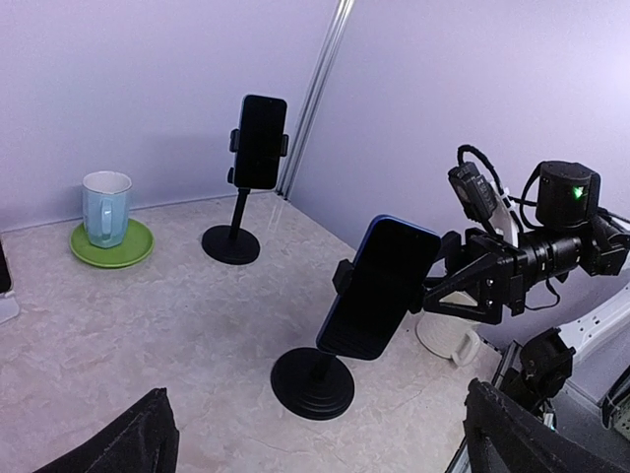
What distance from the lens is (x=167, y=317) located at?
0.447m

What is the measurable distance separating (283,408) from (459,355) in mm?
323

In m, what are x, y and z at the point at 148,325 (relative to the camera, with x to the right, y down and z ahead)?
(-0.226, 0.119, 0.422)

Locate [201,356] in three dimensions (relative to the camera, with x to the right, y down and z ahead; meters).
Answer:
(-0.148, 0.153, 0.415)

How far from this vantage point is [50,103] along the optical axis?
429 mm

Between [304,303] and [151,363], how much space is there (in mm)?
280

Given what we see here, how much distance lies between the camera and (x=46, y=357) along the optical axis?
31.1cm

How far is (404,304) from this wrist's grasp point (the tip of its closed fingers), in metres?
0.227

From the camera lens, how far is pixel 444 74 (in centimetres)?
66.5

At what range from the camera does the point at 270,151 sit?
1.721 feet

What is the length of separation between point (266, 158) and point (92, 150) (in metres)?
0.335

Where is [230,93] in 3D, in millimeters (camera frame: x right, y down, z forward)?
(-186, -314, 702)

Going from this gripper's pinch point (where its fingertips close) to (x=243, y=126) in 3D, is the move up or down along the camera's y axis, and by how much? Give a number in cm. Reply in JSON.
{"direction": "up", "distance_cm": 21.5}

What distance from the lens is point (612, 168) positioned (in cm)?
48.2

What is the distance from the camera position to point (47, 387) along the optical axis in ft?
0.923

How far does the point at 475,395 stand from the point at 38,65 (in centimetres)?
64.8

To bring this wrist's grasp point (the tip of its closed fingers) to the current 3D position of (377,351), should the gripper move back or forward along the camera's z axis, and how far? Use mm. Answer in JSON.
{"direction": "forward", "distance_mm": 234}

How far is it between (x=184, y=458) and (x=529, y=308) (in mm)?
692

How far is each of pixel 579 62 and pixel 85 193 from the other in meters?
0.902

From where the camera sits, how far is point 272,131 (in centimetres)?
51.5

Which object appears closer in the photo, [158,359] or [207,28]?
[158,359]

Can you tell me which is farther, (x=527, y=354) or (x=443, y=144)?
(x=443, y=144)

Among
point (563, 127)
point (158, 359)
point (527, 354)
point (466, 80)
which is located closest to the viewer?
point (158, 359)

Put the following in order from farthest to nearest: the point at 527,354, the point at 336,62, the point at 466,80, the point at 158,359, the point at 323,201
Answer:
the point at 323,201
the point at 336,62
the point at 466,80
the point at 527,354
the point at 158,359

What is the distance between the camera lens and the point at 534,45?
0.525 metres

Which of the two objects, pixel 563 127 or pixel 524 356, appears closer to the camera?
pixel 524 356

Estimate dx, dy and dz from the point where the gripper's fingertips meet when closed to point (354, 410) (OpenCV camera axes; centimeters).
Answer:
(4.9, 17.5, 32.0)
